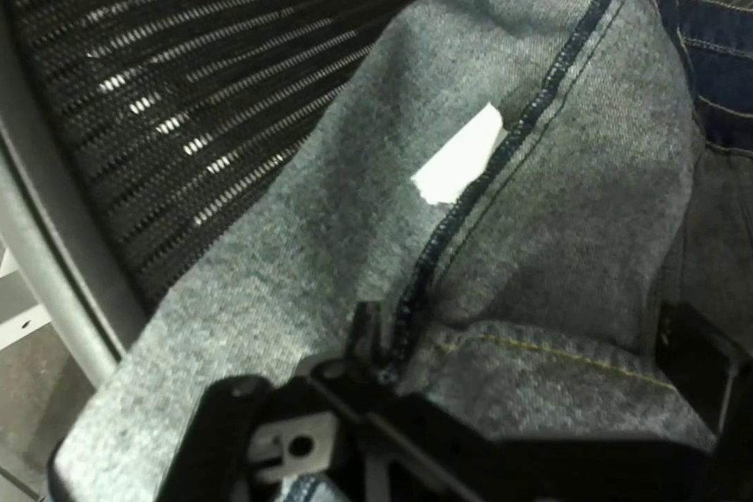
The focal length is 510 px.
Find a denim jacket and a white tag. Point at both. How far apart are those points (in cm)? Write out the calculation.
Denim jacket: at (656, 196), depth ≈ 18.5 cm
White tag: at (454, 166), depth ≈ 18.7 cm
Gap across the image ≈ 7.4 cm
Depth gap = 18.7 − 18.5 = 0.2 cm
Distance = √(gap across the image² + depth gap²) = √(7.4² + 0.2²) = 7.4 cm
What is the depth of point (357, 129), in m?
0.201
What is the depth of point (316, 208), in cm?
17.7
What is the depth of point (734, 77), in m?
0.323
